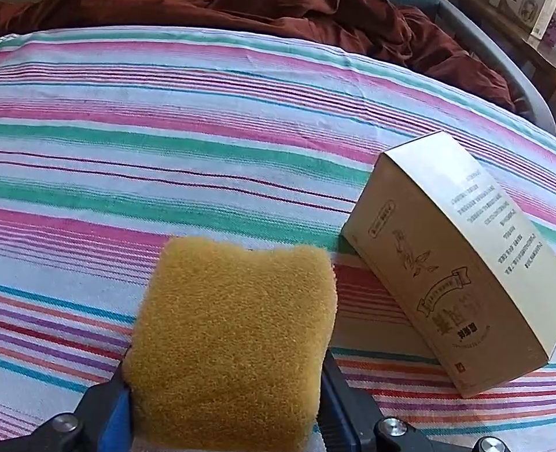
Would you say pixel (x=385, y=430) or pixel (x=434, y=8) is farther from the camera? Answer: Pixel (x=434, y=8)
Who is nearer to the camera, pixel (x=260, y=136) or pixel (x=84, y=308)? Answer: Pixel (x=84, y=308)
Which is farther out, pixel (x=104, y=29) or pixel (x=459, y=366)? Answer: Pixel (x=104, y=29)
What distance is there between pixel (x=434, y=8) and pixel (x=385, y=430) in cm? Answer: 88.2 cm
